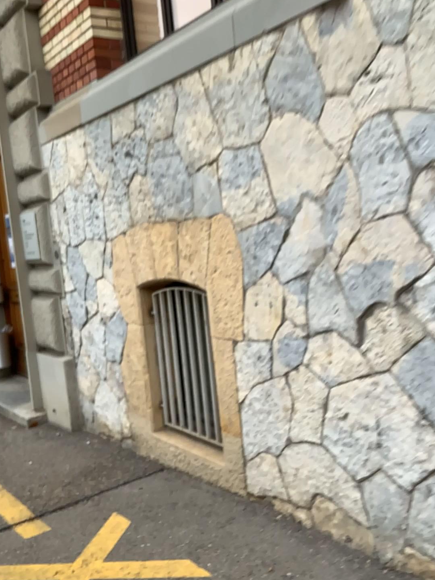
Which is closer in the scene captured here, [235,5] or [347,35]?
[347,35]

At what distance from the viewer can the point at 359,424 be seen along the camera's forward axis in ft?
8.83

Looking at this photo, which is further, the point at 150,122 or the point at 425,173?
the point at 150,122

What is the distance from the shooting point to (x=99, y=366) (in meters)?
4.90

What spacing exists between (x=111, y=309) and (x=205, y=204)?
1534 mm

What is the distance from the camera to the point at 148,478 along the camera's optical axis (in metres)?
4.06

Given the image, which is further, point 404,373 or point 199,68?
point 199,68

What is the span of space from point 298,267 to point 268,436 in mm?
928

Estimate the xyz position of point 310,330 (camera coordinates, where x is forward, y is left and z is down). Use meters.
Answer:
(2.87, -0.42, 0.18)

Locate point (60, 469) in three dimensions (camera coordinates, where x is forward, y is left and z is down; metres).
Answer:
(4.38, 1.04, 1.20)

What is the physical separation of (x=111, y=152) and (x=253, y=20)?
1716mm

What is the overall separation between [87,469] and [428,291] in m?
2.84

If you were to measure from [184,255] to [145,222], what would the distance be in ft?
1.70

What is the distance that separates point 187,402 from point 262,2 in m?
2.39

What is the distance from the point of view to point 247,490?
347 cm

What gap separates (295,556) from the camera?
279 centimetres

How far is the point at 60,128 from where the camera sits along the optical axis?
4831mm

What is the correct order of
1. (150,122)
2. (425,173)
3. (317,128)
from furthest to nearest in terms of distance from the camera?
(150,122) → (317,128) → (425,173)

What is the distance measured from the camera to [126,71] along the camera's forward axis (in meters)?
3.90

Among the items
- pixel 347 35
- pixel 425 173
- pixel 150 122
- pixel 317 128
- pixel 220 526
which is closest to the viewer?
pixel 425 173

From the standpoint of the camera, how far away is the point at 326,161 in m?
2.62

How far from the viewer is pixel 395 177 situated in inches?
92.3

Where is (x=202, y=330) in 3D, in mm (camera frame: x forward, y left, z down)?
(3813, 88, 239)
